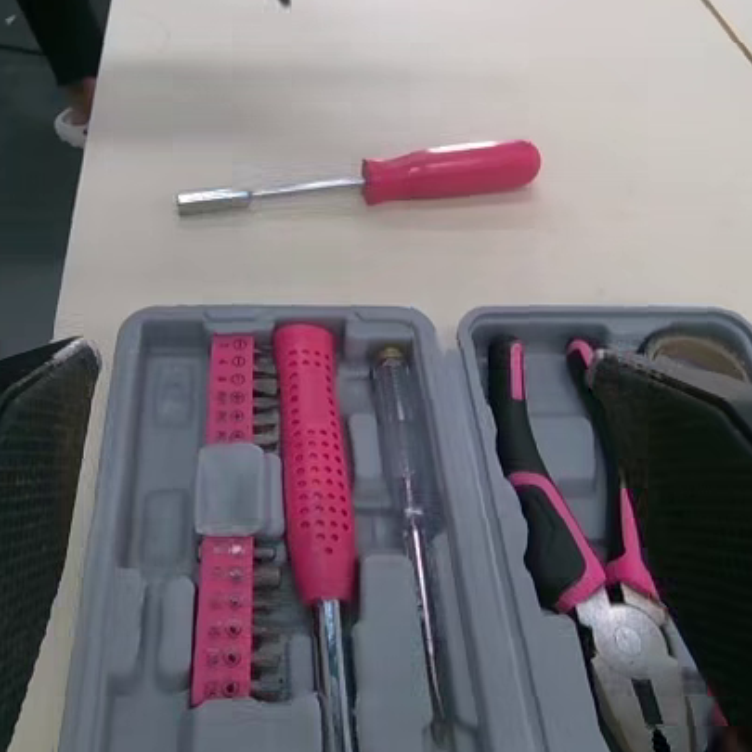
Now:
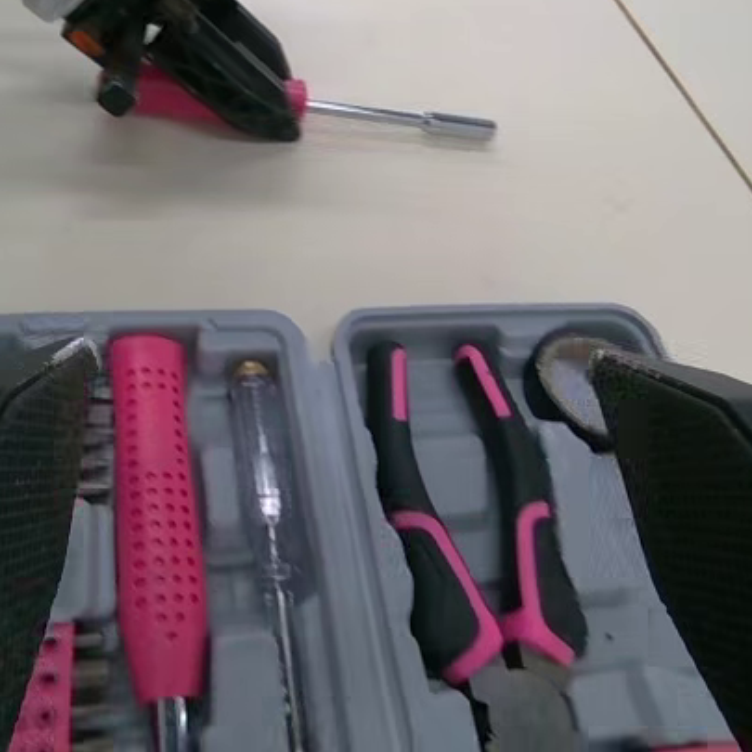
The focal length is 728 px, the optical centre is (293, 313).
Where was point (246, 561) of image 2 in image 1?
[385, 506]
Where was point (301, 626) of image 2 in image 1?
[433, 555]
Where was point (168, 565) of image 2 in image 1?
[325, 499]
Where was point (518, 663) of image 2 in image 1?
[620, 599]
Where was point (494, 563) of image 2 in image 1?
[602, 522]
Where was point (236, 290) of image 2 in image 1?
[375, 292]
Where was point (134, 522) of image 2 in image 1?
[298, 466]
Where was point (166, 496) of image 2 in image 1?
[322, 448]
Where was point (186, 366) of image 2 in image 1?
[336, 350]
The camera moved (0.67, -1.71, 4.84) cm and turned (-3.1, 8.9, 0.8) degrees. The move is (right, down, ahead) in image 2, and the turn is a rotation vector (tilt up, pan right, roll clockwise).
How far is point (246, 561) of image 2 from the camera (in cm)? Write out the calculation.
In image 1: (385, 506)
Lens distortion: small
Corrected for the turn = (385, 506) rotated by (3.1, -8.9, -0.8) degrees = (273, 463)
Disparity in y = 463 − 561 = -98 px
Pixels from centre = 463 − 313 = 150 px
Depth = (focal length × move down − pixels from centre × move ahead) / disparity = (728 × (-1.71) − 150 × 4.84) / (-98) = (-1244.88 − 726) / (-98) = -1970.88 / (-98) = 20.1 cm
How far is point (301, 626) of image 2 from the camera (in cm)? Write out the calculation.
In image 1: (433, 555)
Lens distortion: small
Corrected for the turn = (433, 555) rotated by (3.1, -8.9, -0.8) degrees = (320, 507)
Disparity in y = 507 − 626 = -119 px
Pixels from centre = 507 − 313 = 194 px
Depth = (focal length × move down − pixels from centre × move ahead) / disparity = (728 × (-1.71) − 194 × 4.84) / (-119) = (-1244.88 − 938.96) / (-119) = -2183.84 / (-119) = 18.4 cm
